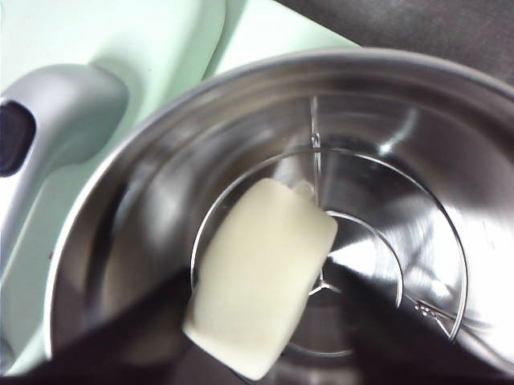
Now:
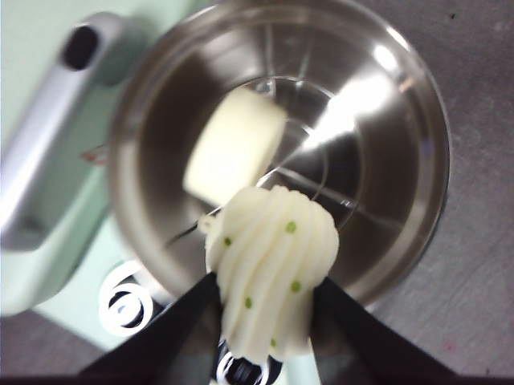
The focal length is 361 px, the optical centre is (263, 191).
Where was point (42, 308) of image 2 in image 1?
out of view
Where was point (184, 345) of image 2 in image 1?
on the gripper
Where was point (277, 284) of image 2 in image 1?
out of view
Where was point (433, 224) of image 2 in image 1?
out of view
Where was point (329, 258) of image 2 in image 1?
out of view
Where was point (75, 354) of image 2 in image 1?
out of view
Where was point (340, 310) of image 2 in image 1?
on the gripper
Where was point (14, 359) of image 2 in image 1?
out of view
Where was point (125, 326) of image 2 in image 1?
out of view
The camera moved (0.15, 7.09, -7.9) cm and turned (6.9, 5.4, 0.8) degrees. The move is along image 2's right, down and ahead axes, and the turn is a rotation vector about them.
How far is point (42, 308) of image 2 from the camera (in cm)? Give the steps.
In image 1: out of view, so can't triangulate
Estimated depth ≈ 25.8 cm
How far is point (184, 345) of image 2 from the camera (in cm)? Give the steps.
In image 1: it moves with the camera, so can't triangulate
Estimated depth ≈ 7.8 cm
